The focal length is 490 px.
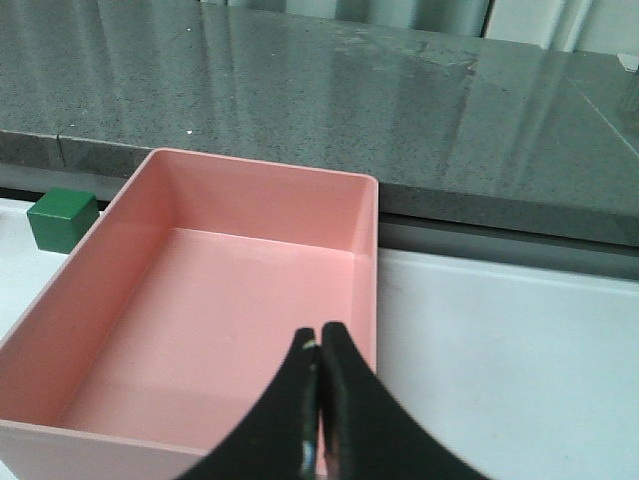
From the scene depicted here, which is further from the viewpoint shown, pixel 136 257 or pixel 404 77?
pixel 404 77

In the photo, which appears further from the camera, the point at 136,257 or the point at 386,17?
the point at 386,17

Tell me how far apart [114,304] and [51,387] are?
0.101m

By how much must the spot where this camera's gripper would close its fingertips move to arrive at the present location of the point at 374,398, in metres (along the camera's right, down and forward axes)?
(0.007, -0.004, -0.036)

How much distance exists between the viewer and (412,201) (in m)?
0.539

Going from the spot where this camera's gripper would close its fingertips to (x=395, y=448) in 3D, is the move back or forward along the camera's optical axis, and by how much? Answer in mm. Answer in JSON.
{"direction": "back", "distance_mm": 50}

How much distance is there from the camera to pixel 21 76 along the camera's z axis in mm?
629

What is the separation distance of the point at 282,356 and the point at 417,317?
0.149 m

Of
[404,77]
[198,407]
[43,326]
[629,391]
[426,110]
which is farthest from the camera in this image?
[404,77]

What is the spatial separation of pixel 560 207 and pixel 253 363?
359mm

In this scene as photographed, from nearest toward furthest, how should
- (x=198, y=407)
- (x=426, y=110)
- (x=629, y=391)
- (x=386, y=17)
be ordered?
(x=198, y=407) < (x=629, y=391) < (x=426, y=110) < (x=386, y=17)

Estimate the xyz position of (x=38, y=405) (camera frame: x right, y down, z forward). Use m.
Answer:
(-0.194, 0.124, 0.347)

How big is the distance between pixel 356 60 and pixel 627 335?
1.871 feet

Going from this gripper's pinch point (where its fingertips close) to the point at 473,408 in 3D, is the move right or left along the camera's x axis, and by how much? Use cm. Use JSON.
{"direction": "right", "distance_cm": 13.2}

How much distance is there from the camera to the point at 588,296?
0.553m

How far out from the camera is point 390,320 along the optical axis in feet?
1.618

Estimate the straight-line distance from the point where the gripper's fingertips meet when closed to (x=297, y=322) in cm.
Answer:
36.1

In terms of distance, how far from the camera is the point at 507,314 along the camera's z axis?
0.518 m

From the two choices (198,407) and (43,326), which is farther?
(198,407)

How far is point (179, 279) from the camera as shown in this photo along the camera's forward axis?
50.3 centimetres

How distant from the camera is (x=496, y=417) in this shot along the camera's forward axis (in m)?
0.418

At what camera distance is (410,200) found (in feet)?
1.767

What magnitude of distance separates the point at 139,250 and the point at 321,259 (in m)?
0.192

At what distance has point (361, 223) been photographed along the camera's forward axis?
524 millimetres

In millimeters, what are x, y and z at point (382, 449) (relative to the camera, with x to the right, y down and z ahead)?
(9, 30, 66)

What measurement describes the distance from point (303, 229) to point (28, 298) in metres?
0.279

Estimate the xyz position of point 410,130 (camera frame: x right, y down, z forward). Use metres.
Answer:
(0.123, -0.127, 0.638)
